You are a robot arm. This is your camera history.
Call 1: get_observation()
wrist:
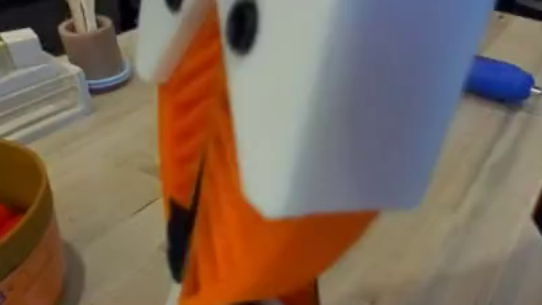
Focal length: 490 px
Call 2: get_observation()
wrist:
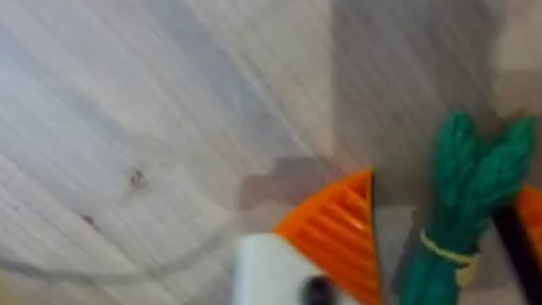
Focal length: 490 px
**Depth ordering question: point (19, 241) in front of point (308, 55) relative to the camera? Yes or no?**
no

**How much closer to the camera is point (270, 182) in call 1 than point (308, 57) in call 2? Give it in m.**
0.075 metres

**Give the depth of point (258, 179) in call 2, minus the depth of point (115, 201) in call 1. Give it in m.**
-0.248 metres

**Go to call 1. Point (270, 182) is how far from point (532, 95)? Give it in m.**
about 0.616 metres

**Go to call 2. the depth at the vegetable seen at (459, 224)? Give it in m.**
about 0.172 metres

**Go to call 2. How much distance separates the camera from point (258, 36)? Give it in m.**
about 0.164 metres

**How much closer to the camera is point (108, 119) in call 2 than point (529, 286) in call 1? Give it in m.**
0.178 metres

